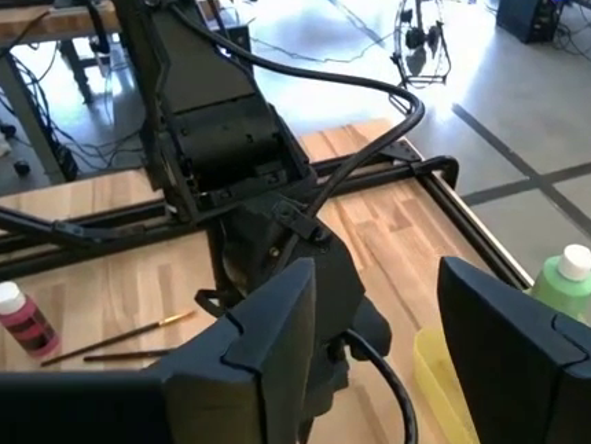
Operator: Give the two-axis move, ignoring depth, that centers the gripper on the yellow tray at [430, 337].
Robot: right by 80 mm, down by 243 mm
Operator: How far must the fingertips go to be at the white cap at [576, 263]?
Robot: 363 mm
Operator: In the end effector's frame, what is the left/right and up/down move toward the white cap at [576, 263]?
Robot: right by 202 mm, down by 140 mm
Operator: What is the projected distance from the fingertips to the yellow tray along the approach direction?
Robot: 295 mm
